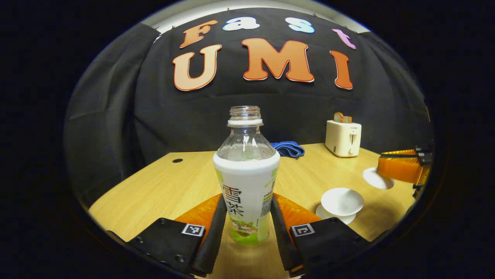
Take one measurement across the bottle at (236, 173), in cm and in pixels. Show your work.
Actual size ~ 4.6 cm
Edge pixels: (215, 170), (275, 179)
Size in the image = sqrt((275 - 215)**2 + (179 - 170)**2) = 61 px
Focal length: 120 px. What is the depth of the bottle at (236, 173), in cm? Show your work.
Depth = focal length * actual size / size in the image = 120 * 4.6 / 61 = 9.0 cm
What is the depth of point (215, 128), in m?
0.577
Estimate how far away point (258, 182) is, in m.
0.084
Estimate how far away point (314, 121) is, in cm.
57.9
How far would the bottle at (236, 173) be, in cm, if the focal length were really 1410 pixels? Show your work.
Depth = focal length * actual size / size in the image = 1410 * 4.6 / 61 = 106.3 cm
